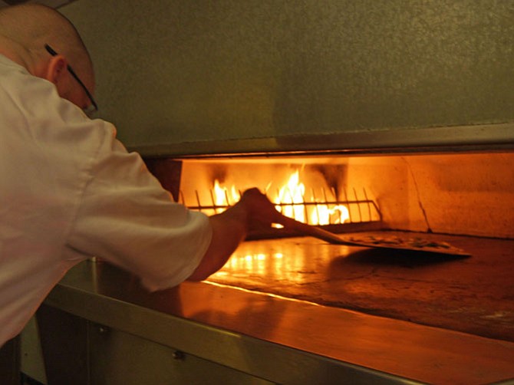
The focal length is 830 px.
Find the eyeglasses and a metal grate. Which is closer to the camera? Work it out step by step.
Eyeglasses: pixel (76, 77), depth ≈ 168.6 cm
Metal grate: pixel (301, 206), depth ≈ 271.6 cm
Comparison: 168.6 < 271.6
Closer to the camera: eyeglasses
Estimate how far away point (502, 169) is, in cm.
252.6
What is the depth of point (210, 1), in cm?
200.9
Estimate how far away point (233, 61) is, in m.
1.969
